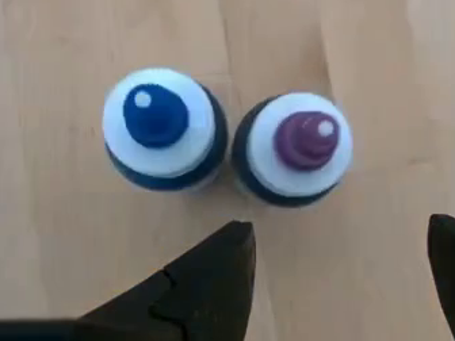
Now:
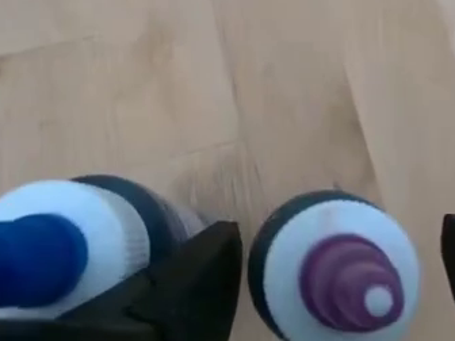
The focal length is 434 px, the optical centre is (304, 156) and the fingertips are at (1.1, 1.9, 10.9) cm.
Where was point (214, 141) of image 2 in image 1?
[207, 69]
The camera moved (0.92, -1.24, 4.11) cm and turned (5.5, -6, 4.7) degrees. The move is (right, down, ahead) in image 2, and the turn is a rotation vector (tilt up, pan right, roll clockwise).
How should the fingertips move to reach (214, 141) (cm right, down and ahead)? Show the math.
In image 1: (207, 69)
Lens distortion: small
Without the rotation = (207, 69) rotated by (-5.5, 6, -4.7) degrees = (250, 119)
Disparity in x = 250 - 214 = 36 px
Pixels from centre = 250 - 304 = -54 px
Depth = (focal length * move right - pixels from centre * move ahead) / disparity = (434 * 0.92 - (-54) * 4.11) / 36 = (399.28 - (-221.94)) / 36 = 621.22 / 36 = 17.3 cm
Right of the camera = (x - centre x) * depth / focal length = (214 - 304) * 17.3 / 434 = -3.6 cm
Down from the camera = (y - centre y) * depth / focal length = (141 - 156) * 17.3 / 434 = -0.6 cm
From the fingertips = (right, down, depth) - fingertips = (-3.6, -0.6, 17.3) - (1.1, 1.9, 10.9) = (-4.7, -2.5, 6.4) cm
Would closing now pinch that exact spot? no
